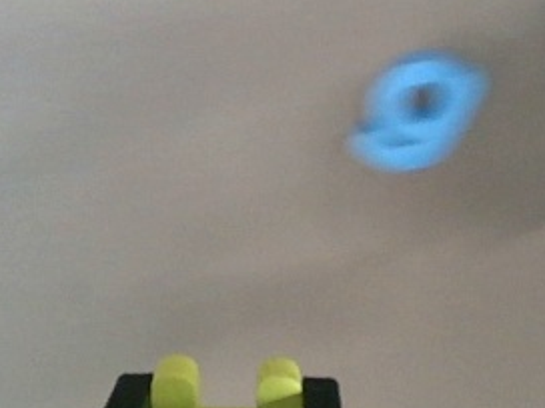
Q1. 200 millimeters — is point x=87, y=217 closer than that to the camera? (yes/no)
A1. no

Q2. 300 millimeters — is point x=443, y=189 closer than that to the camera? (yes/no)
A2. yes

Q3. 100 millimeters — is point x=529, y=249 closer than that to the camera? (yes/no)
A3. no

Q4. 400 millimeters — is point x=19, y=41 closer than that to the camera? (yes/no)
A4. yes

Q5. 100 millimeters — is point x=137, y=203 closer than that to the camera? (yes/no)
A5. no

